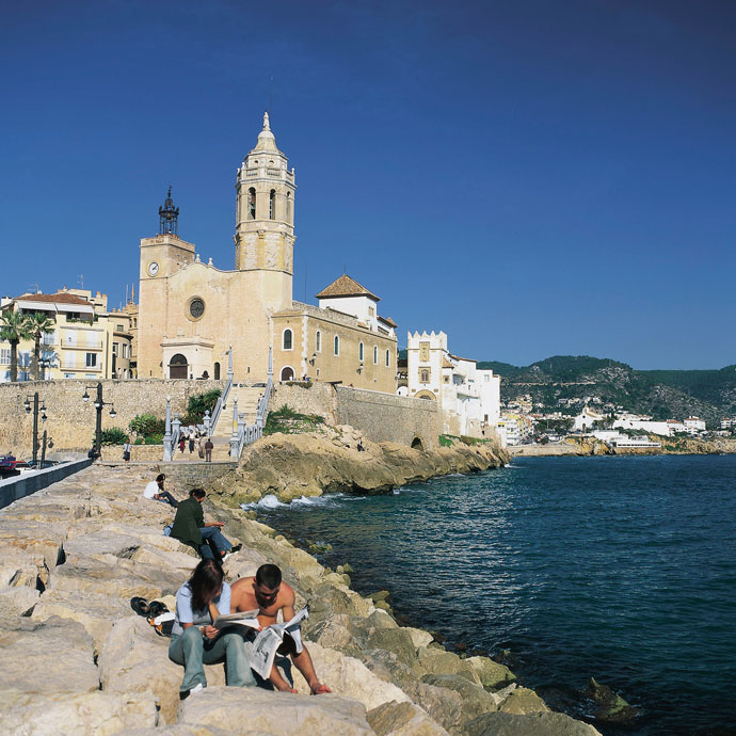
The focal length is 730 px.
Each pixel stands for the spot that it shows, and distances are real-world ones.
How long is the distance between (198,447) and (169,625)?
89.7 feet

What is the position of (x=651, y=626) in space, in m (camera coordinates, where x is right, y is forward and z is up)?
(5.48, 14.15, -5.00)

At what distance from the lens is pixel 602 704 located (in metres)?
10.2

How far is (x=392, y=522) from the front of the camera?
91.7 feet

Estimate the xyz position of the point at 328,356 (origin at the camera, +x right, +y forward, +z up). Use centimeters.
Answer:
(-272, 4981, 76)

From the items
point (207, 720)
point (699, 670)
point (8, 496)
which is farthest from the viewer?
point (8, 496)

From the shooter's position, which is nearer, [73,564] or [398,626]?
[73,564]

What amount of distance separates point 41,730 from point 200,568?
7.39 ft

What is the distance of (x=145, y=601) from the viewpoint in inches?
316

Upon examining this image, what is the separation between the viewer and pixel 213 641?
645 cm

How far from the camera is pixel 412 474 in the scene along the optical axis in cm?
4903

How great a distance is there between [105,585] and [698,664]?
951 centimetres

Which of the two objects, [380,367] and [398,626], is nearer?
[398,626]

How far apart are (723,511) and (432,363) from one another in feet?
132

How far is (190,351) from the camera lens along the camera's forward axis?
47.7 meters

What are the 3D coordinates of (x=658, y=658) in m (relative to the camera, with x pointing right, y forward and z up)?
(4.87, 12.26, -4.87)

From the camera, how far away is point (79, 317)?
2127 inches

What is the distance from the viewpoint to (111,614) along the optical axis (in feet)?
25.1

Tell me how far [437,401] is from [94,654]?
66.0 meters

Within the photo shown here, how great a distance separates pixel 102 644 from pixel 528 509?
2976 cm

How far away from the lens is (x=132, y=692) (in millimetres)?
5410

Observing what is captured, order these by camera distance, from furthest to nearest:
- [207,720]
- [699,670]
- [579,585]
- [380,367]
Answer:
[380,367] > [579,585] > [699,670] > [207,720]

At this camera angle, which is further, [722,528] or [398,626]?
[722,528]
